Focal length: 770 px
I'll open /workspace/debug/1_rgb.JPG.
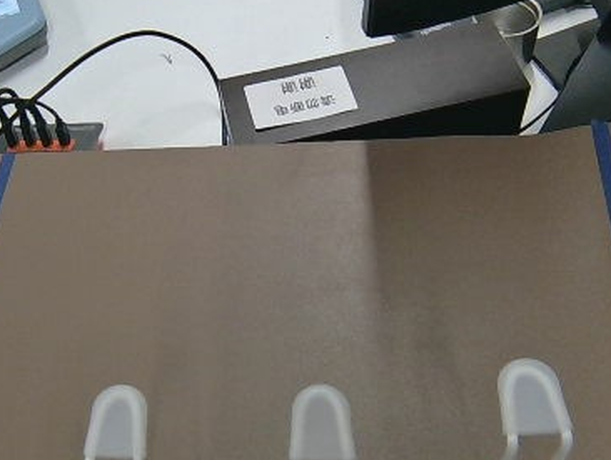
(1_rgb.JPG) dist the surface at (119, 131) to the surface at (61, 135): 6cm
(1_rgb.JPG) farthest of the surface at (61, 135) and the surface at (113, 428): The surface at (61, 135)
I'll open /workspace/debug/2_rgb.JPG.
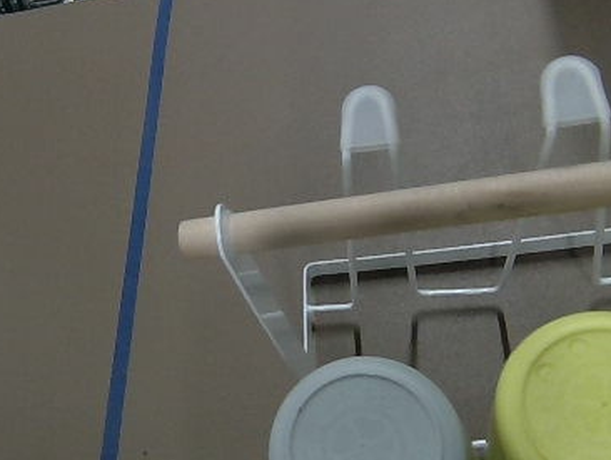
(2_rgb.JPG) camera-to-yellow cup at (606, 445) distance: 21cm
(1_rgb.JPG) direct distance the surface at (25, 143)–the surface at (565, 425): 51cm
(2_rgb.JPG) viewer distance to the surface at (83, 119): 52cm
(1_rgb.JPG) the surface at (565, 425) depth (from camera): 24cm
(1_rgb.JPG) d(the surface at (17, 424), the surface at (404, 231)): 25cm
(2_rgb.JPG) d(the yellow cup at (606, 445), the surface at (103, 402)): 29cm
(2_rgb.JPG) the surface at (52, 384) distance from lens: 43cm
